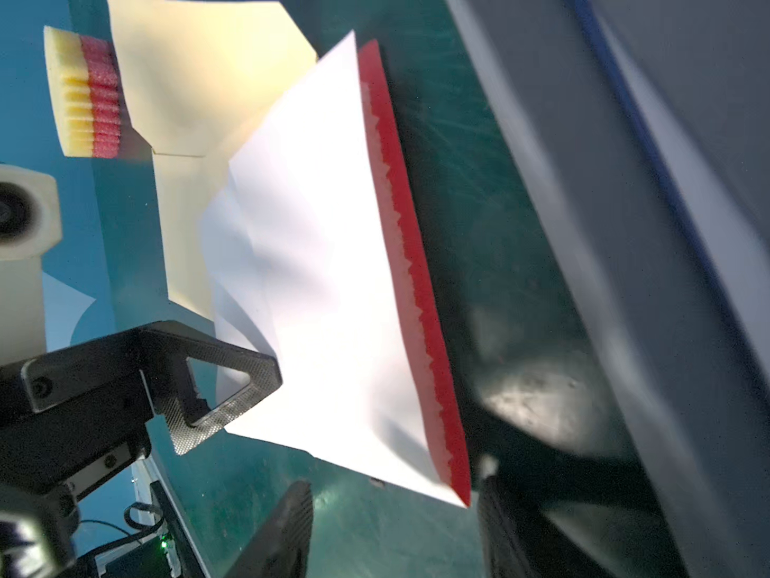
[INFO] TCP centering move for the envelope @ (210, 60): left: 0.078 m / up: 0.105 m
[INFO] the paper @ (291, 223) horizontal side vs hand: left
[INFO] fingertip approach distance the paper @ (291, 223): 0.066 m
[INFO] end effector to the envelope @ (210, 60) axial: 0.115 m
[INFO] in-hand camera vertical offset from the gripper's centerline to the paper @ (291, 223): up: 0.053 m
